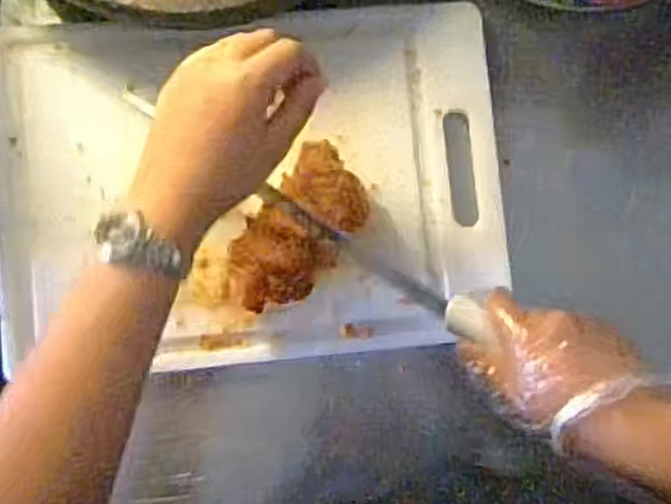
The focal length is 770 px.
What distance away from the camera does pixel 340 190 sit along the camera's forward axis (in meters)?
0.515

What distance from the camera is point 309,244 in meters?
0.507

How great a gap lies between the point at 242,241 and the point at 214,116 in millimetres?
116

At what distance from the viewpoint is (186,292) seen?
1.762 feet

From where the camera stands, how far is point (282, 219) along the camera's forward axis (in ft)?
1.654

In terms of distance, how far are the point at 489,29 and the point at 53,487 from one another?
0.416 m

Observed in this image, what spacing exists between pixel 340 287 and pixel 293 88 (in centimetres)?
15.2

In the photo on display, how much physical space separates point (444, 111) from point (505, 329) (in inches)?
7.46

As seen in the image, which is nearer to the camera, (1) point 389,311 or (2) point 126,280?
(2) point 126,280

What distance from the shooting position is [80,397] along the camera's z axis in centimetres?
38.9

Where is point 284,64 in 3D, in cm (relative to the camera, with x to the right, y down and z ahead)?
(-2.6, -10.1, 42.4)

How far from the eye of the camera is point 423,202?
0.547 metres

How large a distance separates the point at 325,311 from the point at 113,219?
17.6 cm

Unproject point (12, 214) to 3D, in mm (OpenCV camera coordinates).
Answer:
(-214, -24, 535)

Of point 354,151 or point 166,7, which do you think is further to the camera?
point 354,151

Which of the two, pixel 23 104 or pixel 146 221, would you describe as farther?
pixel 23 104

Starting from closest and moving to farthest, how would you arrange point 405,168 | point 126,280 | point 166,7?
point 126,280, point 166,7, point 405,168

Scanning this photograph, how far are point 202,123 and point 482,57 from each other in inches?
9.48

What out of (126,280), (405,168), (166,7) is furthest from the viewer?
(405,168)

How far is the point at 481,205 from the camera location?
550 millimetres

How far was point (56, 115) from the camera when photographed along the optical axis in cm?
54.7

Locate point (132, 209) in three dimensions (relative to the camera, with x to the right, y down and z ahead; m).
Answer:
(-0.104, -0.022, 0.410)

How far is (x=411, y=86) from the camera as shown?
0.555 metres
